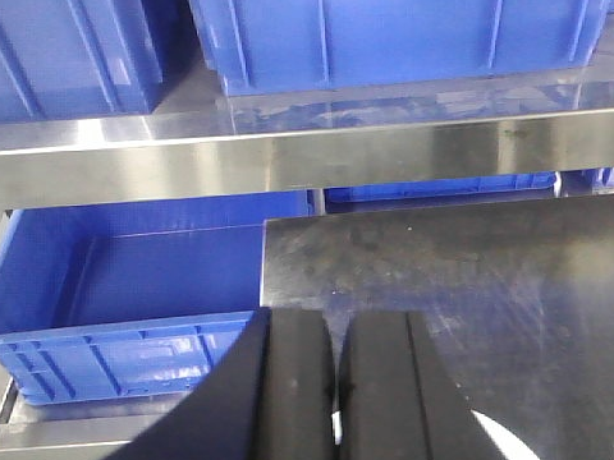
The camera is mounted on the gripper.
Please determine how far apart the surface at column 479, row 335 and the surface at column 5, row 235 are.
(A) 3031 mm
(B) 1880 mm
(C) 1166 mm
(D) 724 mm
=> D
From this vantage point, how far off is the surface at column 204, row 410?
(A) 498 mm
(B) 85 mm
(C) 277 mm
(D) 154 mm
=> B
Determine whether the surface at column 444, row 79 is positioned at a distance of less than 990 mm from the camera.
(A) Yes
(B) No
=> A
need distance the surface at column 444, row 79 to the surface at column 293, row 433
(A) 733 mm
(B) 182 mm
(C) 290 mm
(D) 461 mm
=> D
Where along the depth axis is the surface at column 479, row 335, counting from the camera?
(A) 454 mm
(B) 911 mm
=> A
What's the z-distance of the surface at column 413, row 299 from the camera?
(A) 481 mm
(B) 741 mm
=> A
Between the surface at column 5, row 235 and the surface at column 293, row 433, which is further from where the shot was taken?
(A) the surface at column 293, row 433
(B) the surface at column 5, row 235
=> B
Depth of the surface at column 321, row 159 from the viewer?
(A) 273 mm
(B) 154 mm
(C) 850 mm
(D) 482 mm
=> D
